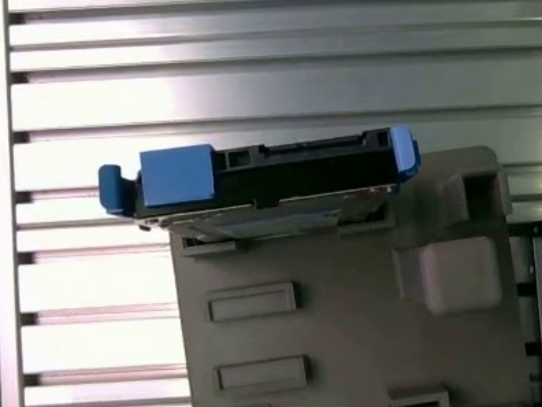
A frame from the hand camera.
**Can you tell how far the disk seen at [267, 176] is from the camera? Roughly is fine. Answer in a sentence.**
The depth at the disk seen at [267, 176] is 205 millimetres.

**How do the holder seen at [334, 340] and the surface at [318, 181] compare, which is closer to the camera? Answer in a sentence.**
Looking at the holder seen at [334, 340] and the surface at [318, 181], the camera sits closer to the surface at [318, 181].

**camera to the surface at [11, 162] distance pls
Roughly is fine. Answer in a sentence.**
The depth at the surface at [11, 162] is 380 millimetres.

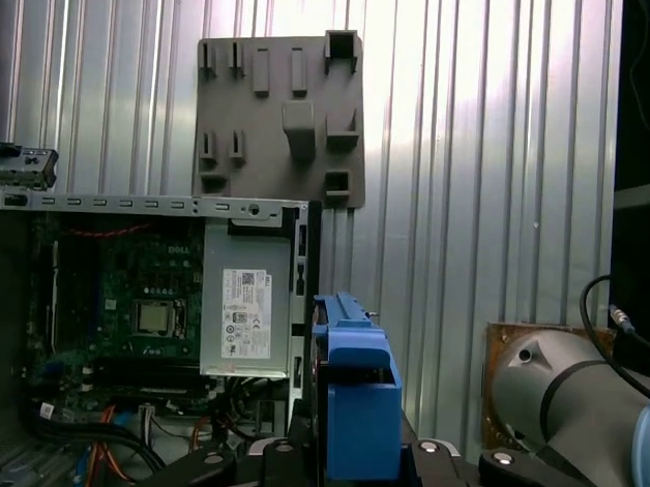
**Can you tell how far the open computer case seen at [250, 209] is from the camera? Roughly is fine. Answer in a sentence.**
The depth at the open computer case seen at [250, 209] is 346 millimetres.

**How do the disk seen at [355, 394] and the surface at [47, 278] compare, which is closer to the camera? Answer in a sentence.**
Looking at the disk seen at [355, 394] and the surface at [47, 278], the camera sits closer to the disk seen at [355, 394].

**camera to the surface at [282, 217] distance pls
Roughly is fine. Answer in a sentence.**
The depth at the surface at [282, 217] is 345 millimetres.

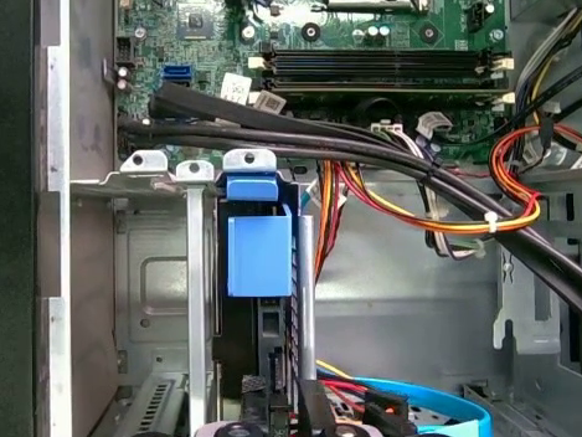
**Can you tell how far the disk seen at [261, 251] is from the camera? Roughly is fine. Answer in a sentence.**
The depth at the disk seen at [261, 251] is 160 millimetres.

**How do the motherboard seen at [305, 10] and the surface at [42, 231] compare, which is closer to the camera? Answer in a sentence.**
Looking at the motherboard seen at [305, 10] and the surface at [42, 231], the camera sits closer to the surface at [42, 231].

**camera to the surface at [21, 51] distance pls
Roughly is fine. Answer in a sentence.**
The depth at the surface at [21, 51] is 135 millimetres.

